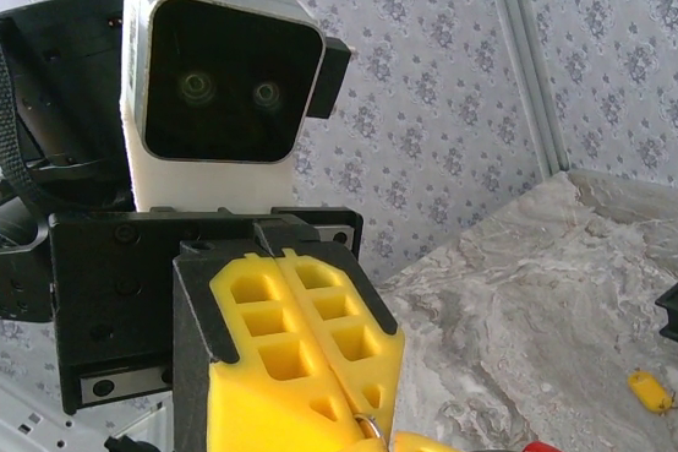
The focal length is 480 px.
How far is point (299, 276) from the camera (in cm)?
13.2
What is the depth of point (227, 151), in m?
0.14
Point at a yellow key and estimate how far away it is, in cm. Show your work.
Position in the image: (643, 382)
Endpoints: (632, 373), (666, 410)
Span in the image = √((666 - 632)² + (410 - 373)²) = 50 px
Actual span ≈ 4.5 cm
Distance = focal length × actual span / span in the image = 480 × 4.5 / 50 = 43.2 cm
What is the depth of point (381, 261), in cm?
83.1
